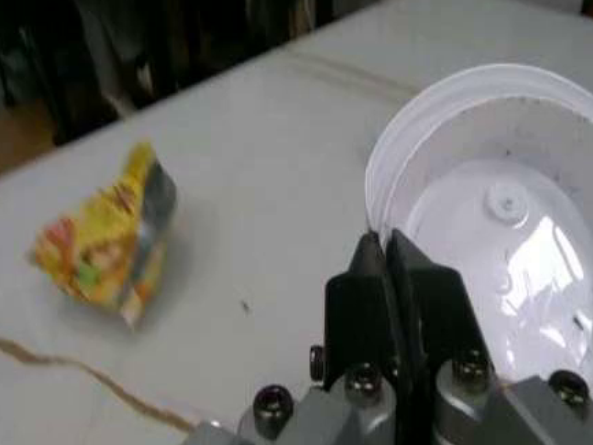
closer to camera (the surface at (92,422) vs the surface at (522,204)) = surface at (522,204)
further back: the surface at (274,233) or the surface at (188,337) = surface at (274,233)
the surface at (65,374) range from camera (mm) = 312
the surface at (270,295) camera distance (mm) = 357
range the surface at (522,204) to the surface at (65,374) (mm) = 298
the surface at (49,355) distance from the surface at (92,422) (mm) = 65
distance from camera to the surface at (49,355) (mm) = 325
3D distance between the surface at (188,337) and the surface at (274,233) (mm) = 116
